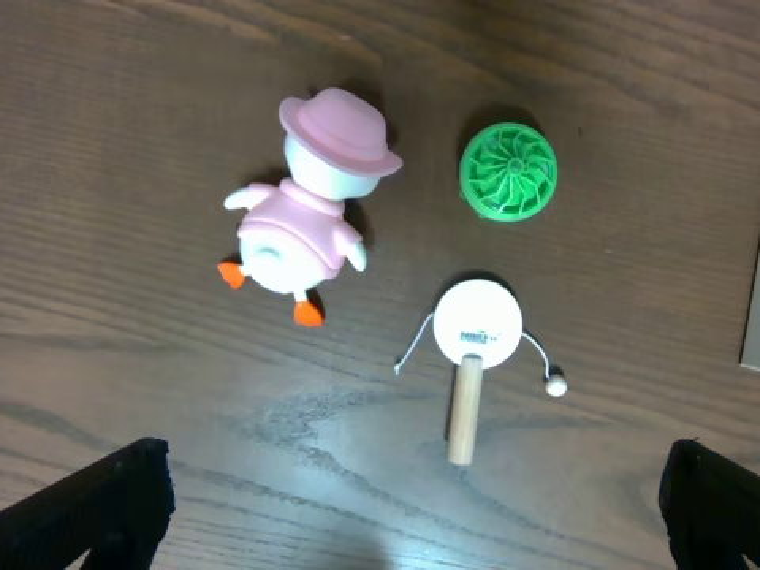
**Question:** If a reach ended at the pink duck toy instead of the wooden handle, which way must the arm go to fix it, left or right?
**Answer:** Right

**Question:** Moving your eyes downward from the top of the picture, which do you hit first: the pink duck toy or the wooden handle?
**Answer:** The pink duck toy

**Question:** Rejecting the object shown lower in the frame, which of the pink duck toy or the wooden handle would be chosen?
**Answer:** The pink duck toy

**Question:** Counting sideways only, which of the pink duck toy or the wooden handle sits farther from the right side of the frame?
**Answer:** The pink duck toy

